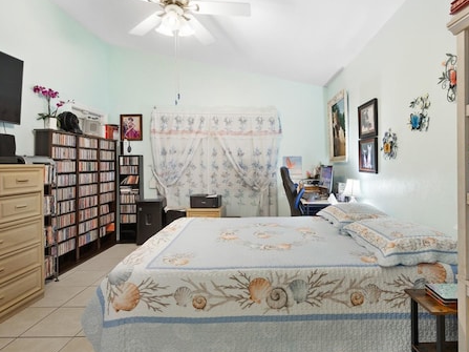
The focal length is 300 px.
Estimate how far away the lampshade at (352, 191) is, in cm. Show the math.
Endpoints: (351, 178), (351, 202)
Physical size: about 26.6 cm
Size in pixels = 202 - 178 = 24 px
Distance from the camera = focal length * physical size / size in pixels = 300 * 26.6 / 24 = 332.5 cm
